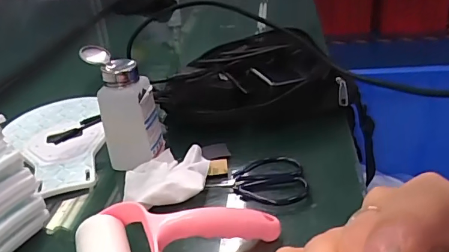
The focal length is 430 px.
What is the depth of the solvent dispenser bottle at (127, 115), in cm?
50.4
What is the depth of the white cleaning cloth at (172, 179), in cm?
48.2
